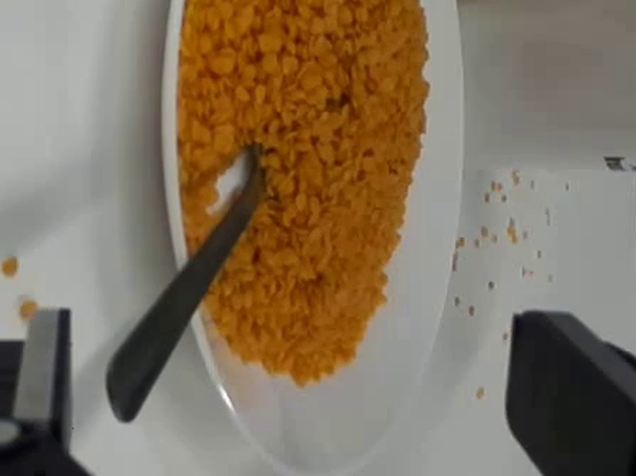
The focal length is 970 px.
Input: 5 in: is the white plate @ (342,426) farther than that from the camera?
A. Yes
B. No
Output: A
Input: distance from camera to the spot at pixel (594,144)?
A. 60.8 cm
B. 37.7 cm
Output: B
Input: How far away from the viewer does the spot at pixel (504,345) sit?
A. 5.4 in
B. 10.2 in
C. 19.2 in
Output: C
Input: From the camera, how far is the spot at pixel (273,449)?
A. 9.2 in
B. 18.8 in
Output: A
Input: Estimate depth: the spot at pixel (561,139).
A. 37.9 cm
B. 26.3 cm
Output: A
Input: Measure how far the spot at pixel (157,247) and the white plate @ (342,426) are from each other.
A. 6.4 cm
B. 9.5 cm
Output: B
